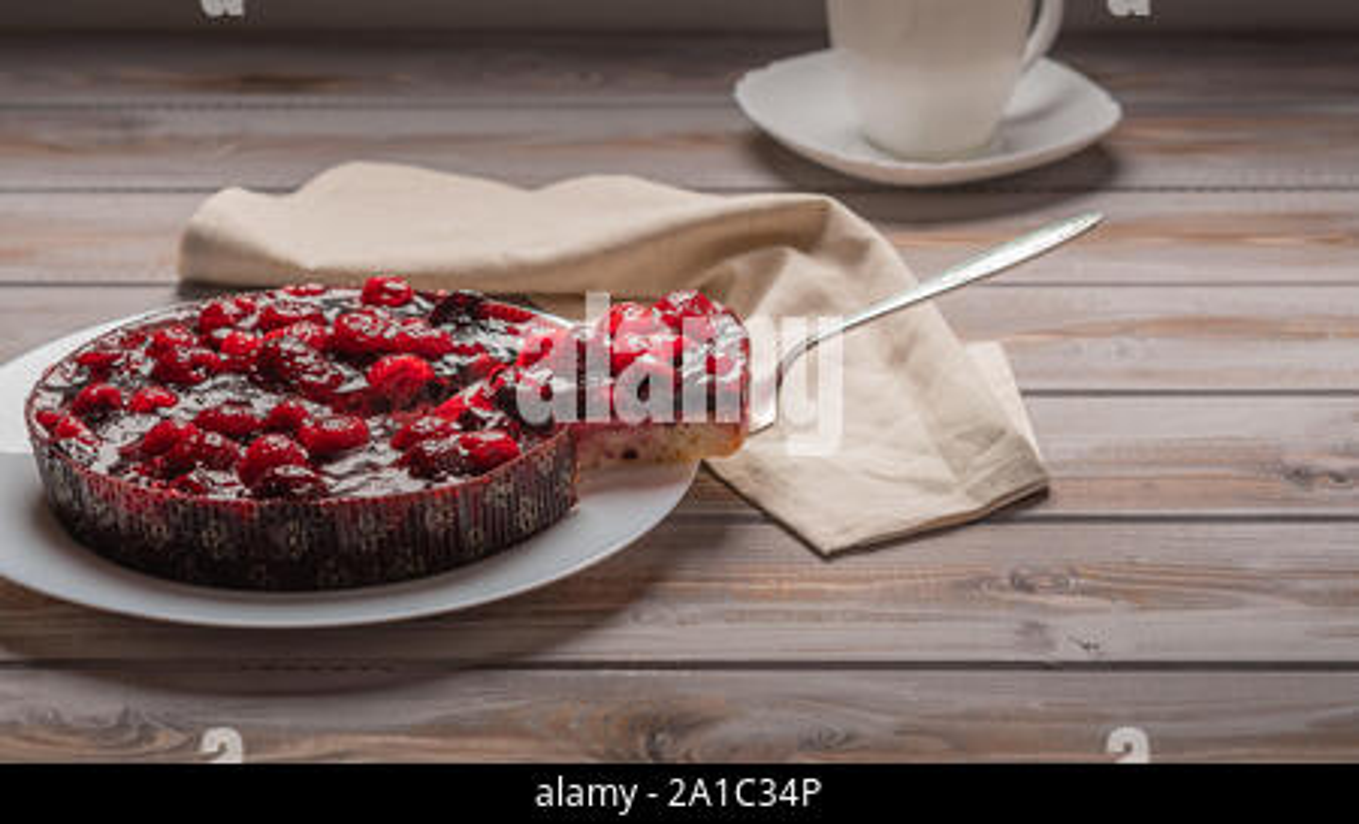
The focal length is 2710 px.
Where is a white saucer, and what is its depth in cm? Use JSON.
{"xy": [844, 149], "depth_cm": 120.7}
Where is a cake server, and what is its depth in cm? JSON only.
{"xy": [916, 297], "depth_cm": 96.7}
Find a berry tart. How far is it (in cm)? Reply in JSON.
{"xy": [369, 430], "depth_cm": 88.8}
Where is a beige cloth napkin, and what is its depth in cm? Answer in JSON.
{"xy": [659, 249], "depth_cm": 107.1}
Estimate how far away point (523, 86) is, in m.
1.313
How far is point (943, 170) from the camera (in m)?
1.156
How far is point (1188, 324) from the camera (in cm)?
105.1
